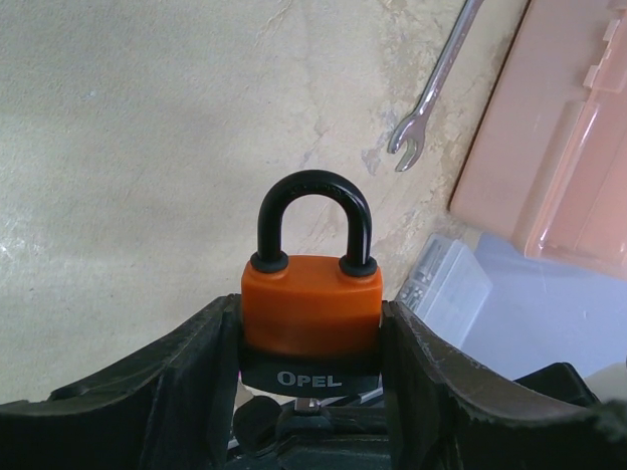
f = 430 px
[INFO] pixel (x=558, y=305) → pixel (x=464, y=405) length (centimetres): 66.1
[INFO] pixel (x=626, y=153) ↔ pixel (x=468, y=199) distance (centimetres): 16.1
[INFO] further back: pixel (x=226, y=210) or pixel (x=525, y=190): pixel (x=525, y=190)
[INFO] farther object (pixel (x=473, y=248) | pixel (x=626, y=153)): pixel (x=473, y=248)
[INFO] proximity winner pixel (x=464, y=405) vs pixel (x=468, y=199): pixel (x=464, y=405)
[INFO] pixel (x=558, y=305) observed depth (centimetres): 62.0
